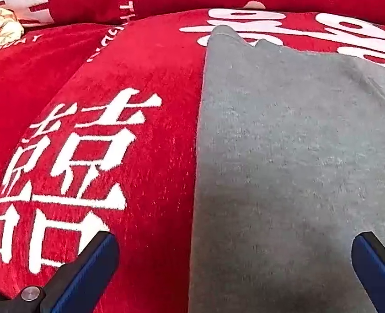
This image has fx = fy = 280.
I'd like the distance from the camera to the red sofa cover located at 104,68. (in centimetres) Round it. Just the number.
37
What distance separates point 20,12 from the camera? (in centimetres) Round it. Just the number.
49
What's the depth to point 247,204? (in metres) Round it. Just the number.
0.16
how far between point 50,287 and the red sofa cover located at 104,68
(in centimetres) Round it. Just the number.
34
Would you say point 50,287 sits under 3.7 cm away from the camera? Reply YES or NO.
NO.
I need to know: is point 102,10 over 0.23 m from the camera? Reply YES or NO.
YES.
